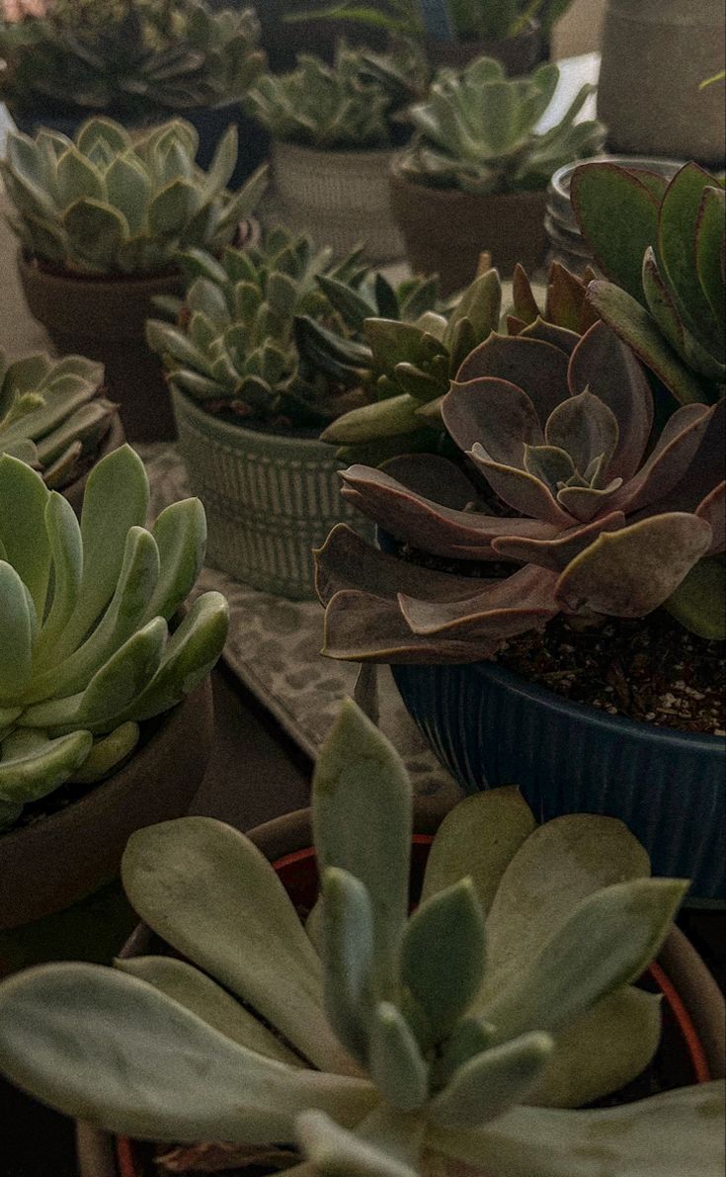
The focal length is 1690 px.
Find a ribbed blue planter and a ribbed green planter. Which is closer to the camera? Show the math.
Ribbed blue planter: pixel (580, 762), depth: about 55.8 cm
Ribbed green planter: pixel (262, 498), depth: about 78.2 cm
Comparison: 55.8 < 78.2
Answer: ribbed blue planter
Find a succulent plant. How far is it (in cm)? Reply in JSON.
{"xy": [425, 356], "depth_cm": 63.1}
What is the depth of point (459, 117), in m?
0.973
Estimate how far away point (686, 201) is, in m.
0.540
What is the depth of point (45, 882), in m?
0.567
